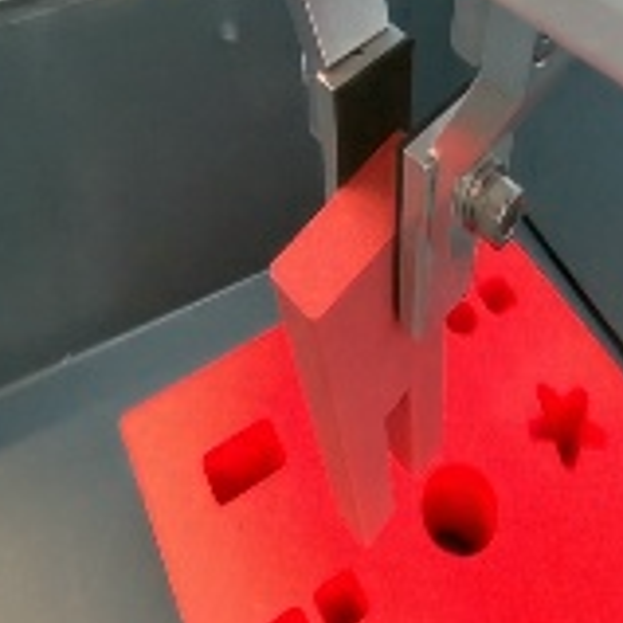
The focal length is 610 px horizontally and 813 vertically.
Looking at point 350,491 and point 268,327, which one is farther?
point 268,327

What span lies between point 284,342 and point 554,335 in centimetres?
14.4

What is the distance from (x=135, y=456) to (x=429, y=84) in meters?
0.265

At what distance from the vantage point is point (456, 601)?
0.246m

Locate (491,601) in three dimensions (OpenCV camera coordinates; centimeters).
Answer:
(7.6, 9.1, 24.5)

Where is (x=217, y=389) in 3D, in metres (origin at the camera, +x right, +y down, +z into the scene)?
(-0.047, 0.030, 0.311)

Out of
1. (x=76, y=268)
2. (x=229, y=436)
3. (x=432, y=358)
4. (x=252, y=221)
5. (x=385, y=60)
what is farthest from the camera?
(x=252, y=221)

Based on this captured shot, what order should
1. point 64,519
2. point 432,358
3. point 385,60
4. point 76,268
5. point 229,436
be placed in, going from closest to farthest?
point 385,60 < point 432,358 < point 229,436 < point 64,519 < point 76,268

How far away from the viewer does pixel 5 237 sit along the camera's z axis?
357 millimetres

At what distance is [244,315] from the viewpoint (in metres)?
0.403

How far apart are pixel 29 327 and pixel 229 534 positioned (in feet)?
0.598

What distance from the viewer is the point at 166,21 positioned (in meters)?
0.352

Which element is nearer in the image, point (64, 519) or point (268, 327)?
point (64, 519)

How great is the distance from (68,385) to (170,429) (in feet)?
0.374

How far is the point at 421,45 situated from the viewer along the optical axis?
0.406 meters

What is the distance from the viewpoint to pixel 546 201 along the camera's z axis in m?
0.421

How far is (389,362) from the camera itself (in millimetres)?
163

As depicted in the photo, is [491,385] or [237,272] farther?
[237,272]

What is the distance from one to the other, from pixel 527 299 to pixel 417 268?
21.6 cm

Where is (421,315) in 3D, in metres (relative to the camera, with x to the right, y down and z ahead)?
(0.027, 0.001, 0.147)

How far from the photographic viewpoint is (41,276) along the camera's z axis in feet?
1.217

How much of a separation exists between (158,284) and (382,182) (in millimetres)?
277

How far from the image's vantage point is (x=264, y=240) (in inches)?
16.41
